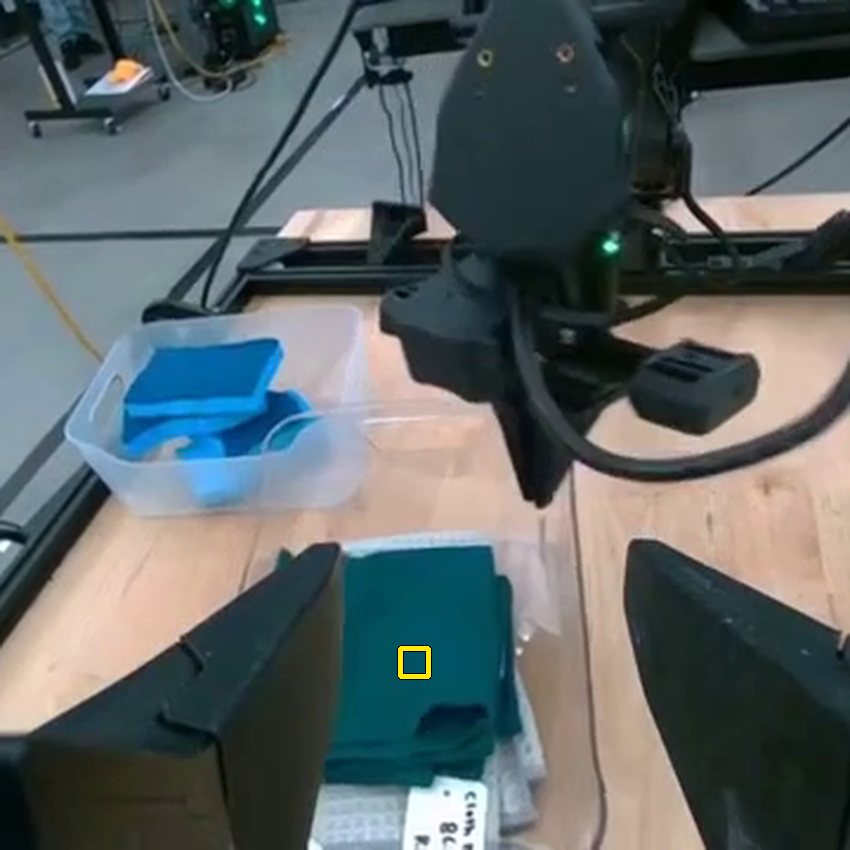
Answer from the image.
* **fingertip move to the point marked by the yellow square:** Left: 1 centimeter, down: 17 centimeters, forward: 21 centimeters.
